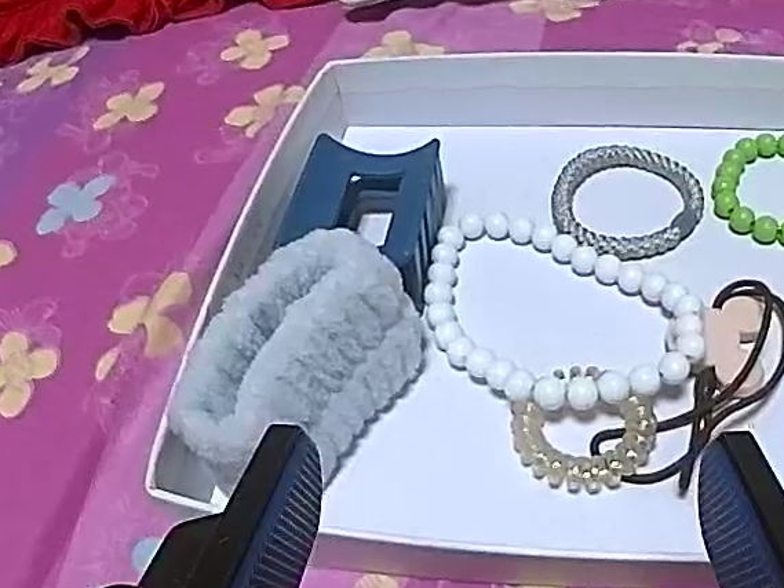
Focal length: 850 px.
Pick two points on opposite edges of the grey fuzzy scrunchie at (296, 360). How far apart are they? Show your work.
Physical size ≈ 5.5 cm
Edge pixels: (219, 310), (363, 434)
Size in the image = √((363 − 219)² + (434 − 310)²) = 190 px
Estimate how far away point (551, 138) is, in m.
0.351
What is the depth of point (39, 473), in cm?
24.7
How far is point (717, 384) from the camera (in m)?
0.249
